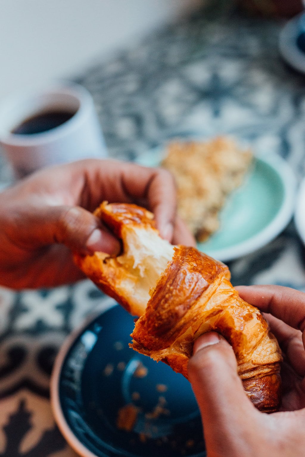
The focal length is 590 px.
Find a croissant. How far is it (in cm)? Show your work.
Location: (182, 302)
Edges: (94, 213), (279, 386)
Size in pixels = sqrt((279 - 94)^2 + (386 - 213)^2) = 253 px
Actual size ≈ 14.5 cm
Depth = focal length * actual size / size in pixels = 590 * 14.5 / 253 = 33.8 cm
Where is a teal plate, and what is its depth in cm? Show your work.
Location: (249, 207)
Edges: (197, 244), (294, 195)
Size in pixels = sqrt((294 - 197)^2 + (244 - 195)^2) = 109 px
Actual size ≈ 9.3 cm
Depth = focal length * actual size / size in pixels = 590 * 9.3 / 109 = 50.3 cm
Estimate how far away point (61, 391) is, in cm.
39.8
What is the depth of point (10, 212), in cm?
43.4
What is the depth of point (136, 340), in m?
0.334
